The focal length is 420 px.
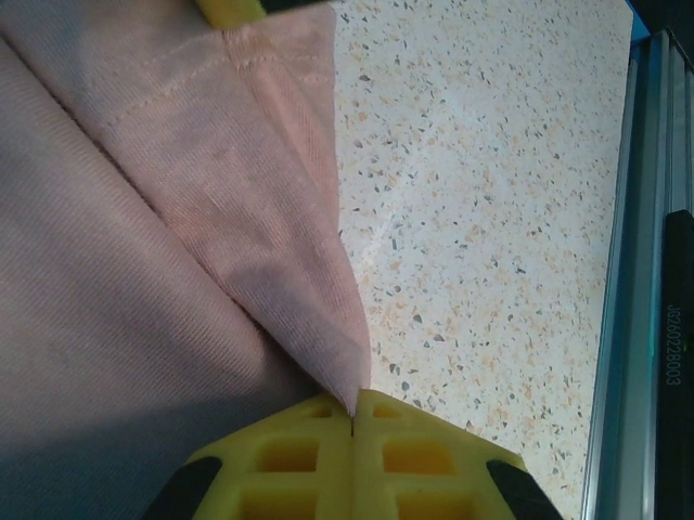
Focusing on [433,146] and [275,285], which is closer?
[275,285]

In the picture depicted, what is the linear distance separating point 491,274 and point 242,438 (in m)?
0.113

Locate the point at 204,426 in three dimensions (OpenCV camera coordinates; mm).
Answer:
(-29, 34, 86)

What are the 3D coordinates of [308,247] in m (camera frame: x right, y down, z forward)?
(-0.009, -0.003, 0.100)

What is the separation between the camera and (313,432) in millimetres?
72

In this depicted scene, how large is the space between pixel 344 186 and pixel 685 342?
205 millimetres

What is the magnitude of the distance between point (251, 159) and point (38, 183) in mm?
41

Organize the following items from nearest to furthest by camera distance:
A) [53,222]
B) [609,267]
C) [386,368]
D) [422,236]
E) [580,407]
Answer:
[53,222], [386,368], [422,236], [580,407], [609,267]

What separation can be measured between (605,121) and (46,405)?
293 millimetres

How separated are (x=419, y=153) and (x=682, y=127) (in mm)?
313

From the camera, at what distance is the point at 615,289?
0.675 ft

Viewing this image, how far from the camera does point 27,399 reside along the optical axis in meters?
0.072

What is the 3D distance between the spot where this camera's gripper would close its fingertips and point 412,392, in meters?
0.034

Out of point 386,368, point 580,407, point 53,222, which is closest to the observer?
point 53,222

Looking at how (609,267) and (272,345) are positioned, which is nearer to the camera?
(272,345)

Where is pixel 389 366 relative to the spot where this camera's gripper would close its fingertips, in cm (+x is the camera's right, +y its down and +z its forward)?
(1.1, -0.4, 2.6)

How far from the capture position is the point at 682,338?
0.706 ft

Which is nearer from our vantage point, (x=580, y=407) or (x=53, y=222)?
(x=53, y=222)

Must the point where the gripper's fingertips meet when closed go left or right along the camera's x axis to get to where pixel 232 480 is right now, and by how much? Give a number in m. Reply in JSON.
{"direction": "left", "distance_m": 0.017}

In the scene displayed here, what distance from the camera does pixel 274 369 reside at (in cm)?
9.3

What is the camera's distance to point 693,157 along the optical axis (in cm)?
32.8

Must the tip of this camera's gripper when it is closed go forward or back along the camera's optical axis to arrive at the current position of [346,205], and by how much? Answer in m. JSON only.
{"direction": "forward", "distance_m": 0.031}

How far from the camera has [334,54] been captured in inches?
5.41

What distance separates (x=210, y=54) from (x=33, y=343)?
7.2 cm

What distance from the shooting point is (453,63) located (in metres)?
0.174

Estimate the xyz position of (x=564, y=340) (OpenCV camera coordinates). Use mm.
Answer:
(88, 33, 170)

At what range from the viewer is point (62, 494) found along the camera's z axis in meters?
0.073
